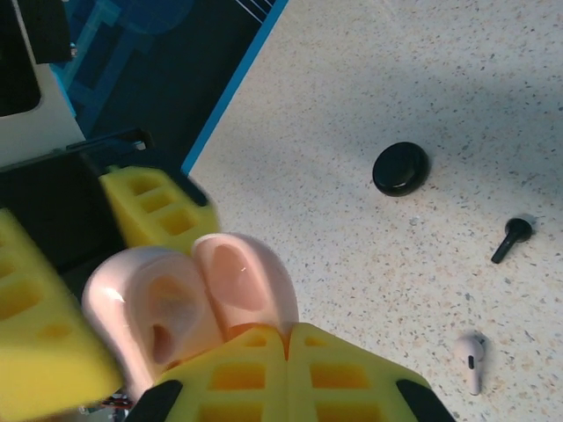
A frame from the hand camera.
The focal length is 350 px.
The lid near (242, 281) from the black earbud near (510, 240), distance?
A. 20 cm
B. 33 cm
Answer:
A. 20 cm
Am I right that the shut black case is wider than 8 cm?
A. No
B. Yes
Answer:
A. No
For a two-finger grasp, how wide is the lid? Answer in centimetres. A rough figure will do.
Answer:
2 cm
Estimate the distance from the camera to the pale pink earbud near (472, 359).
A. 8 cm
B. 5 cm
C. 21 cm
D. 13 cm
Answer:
C. 21 cm
